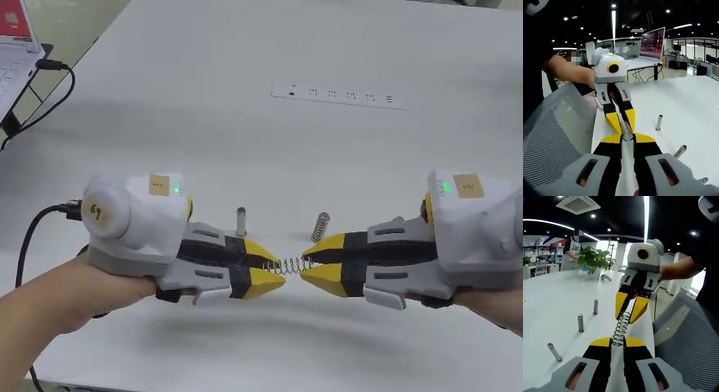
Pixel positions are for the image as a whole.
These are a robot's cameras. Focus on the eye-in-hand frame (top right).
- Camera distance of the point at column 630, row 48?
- 507.4cm
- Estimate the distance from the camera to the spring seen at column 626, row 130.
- 12.9cm
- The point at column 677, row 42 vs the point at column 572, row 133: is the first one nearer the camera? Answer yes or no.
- no
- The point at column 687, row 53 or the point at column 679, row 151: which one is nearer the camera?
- the point at column 679, row 151
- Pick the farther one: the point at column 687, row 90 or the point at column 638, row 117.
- the point at column 687, row 90
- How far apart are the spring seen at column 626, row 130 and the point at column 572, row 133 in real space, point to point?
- 18.0cm
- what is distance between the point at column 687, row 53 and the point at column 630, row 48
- 398.7cm
